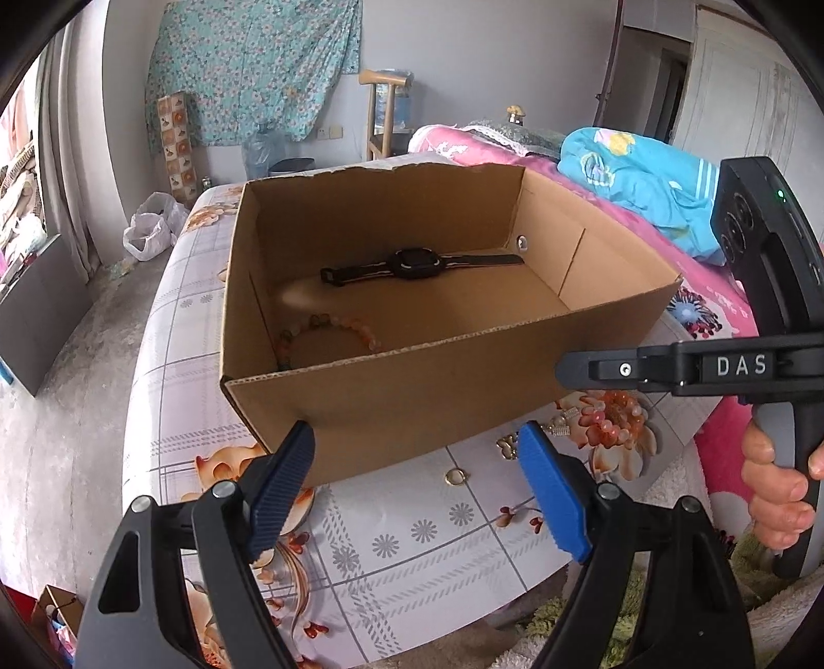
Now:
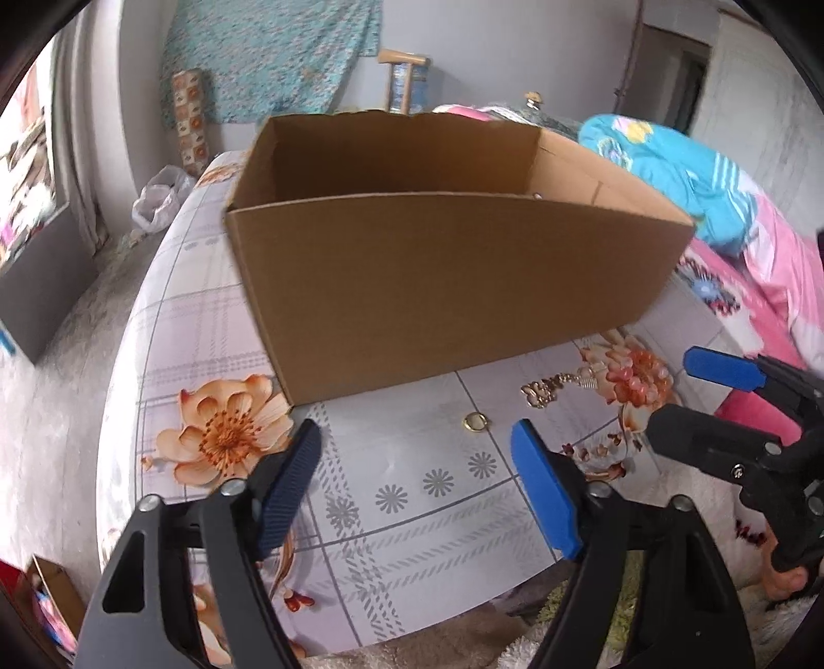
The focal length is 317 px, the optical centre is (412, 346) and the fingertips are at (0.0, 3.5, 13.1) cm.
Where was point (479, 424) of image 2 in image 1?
[458, 479]
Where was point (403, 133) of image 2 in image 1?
[384, 186]
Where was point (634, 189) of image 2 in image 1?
[618, 237]
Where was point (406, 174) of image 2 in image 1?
[389, 226]
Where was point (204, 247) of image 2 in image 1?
[199, 305]
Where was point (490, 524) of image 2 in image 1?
[468, 563]
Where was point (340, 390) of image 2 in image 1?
[341, 474]
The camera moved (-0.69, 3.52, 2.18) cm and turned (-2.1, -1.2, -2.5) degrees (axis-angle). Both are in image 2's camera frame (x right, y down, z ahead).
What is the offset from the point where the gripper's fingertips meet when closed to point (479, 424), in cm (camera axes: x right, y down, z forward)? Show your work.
Match in image 1: (458, 479)
Lens distortion: too large to triangulate
Depth by eye ≈ 16.3 cm
Right of the camera ≈ 3.6 cm
Down from the camera ≈ 4.2 cm
From the fingertips = (right, down, depth) - fingertips = (3.6, 4.2, 16.3) - (0.0, 3.5, 13.1) = (3.6, 0.7, 3.2) cm
Between the fingers? no
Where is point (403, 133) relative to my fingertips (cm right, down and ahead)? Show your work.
Match in image 1: (384, 186)
Lens distortion: too large to triangulate
Depth by eye ≈ 25.0 cm
Right of the camera ≈ -0.8 cm
Down from the camera ≈ -20.2 cm
From the fingertips = (right, down, depth) - fingertips = (-0.8, -20.2, 25.0) - (0.0, 3.5, 13.1) = (-0.8, -23.7, 11.9) cm
Between the fingers? no
